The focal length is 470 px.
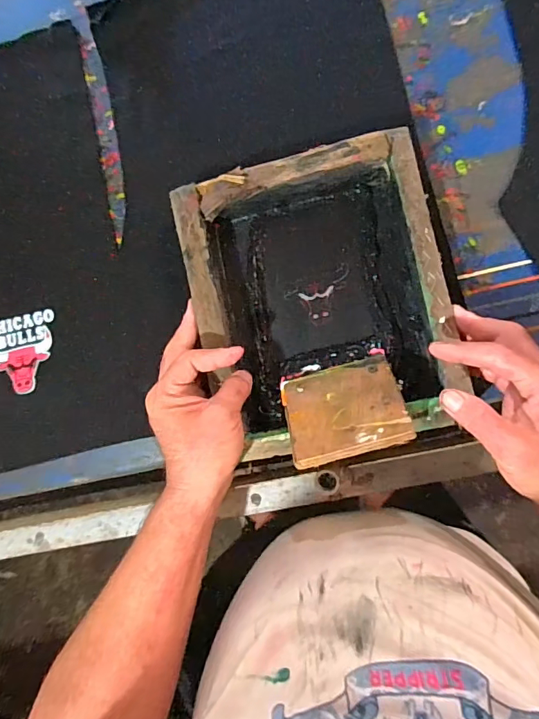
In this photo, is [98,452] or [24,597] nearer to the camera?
[98,452]

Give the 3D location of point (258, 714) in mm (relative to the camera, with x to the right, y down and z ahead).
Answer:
(-7, 235, 308)

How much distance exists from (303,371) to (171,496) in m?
0.166

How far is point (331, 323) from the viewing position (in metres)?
0.467

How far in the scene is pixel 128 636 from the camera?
0.359 m

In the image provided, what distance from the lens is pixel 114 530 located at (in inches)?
19.57

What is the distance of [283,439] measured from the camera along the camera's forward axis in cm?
42.8

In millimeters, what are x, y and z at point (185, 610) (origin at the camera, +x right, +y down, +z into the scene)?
(-71, 214, 396)

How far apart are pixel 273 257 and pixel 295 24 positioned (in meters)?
0.258

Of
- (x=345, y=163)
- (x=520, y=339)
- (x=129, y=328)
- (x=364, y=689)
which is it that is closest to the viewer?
(x=364, y=689)

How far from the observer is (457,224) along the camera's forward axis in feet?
1.489

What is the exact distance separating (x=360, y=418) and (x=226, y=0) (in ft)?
1.512

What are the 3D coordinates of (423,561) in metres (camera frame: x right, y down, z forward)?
(0.120, 0.157, 0.362)

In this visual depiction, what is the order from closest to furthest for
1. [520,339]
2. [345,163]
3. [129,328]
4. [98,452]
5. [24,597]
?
[520,339]
[345,163]
[98,452]
[129,328]
[24,597]

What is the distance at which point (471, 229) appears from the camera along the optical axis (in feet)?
1.483

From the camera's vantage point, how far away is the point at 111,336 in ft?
1.825

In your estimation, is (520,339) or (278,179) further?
(278,179)

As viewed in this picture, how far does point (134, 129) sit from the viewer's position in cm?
51.6

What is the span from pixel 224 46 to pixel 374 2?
0.162 metres

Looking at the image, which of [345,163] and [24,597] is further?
[24,597]

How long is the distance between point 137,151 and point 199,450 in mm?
346

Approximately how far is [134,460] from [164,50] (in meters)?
0.444

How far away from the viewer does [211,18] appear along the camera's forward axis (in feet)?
1.636
